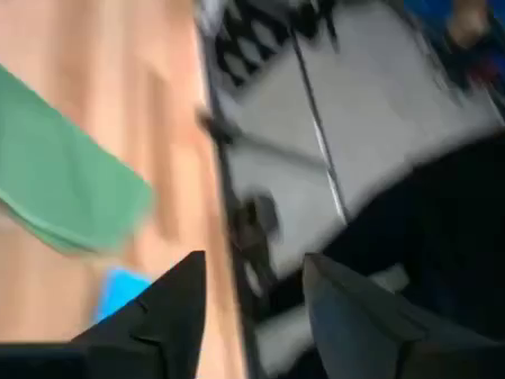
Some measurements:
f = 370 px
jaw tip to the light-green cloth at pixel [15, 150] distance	10.2 inches.
